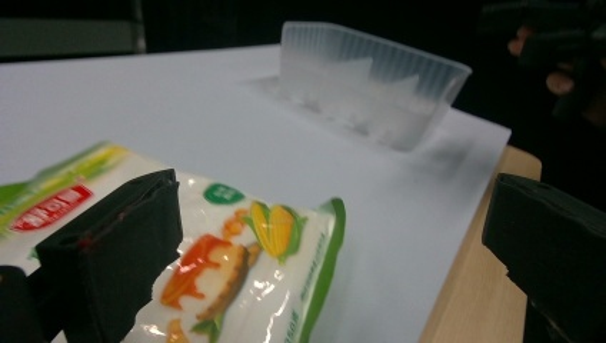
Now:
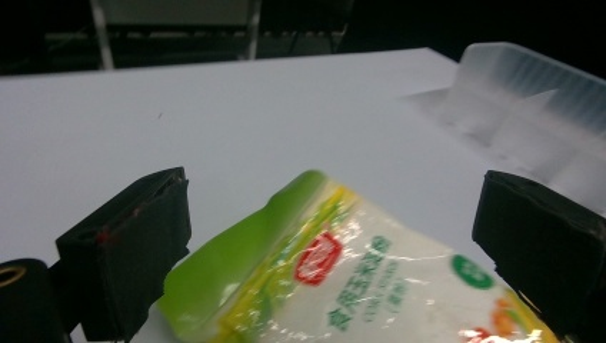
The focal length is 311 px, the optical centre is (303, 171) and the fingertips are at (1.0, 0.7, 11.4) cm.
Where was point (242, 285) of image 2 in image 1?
out of view
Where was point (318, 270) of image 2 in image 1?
[46, 218]
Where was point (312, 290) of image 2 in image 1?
[26, 235]
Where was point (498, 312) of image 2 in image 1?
[232, 219]
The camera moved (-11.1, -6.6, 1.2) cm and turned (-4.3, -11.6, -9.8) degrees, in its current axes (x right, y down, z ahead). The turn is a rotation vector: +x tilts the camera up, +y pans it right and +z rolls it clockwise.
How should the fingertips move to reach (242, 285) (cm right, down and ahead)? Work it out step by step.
In image 1: out of view, so can't triangulate
Depth ≈ 16.5 cm
Right of the camera = (x - centre x) × depth / focal length = (242 - 303) × 16.5 / 311 = -3.2 cm
Down from the camera = (y - centre y) × depth / focal length = (285 - 171) × 16.5 / 311 = 6.0 cm
Offset = (right, down, depth) - fingertips = (-3.2, 6.0, 16.5) - (1.0, 0.7, 11.4) = (-4.2, 5.3, 5.1) cm
Would the fingertips close on that exact spot? no
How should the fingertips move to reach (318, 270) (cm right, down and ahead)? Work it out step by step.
In image 1: (46, 218)
Lens distortion: small
With the camera's turn undone = (46, 218) rotated by (4.3, 11.6, 9.8) degrees = (137, 156)
Disparity in x = 137 - 318 = -181 px
Pixels from centre = 137 - 303 = -166 px
Depth = (focal length × move right - pixels from centre × move ahead) / disparity = (311 × (-11.1) - (-166) × 1.2) / (-181) = (-3452.1 - (-199.2)) / (-181) = -3252.9 / (-181) = 18.0 cm
Right of the camera = (x - centre x) × depth / focal length = (318 - 303) × 18.0 / 311 = 0.9 cm
Down from the camera = (y - centre y) × depth / focal length = (270 - 171) × 18.0 / 311 = 5.7 cm
Offset = (right, down, depth) - fingertips = (0.9, 5.7, 18.0) - (1.0, 0.7, 11.4) = (-0.1, 5.0, 6.6) cm
Would the fingertips close on that exact spot? no
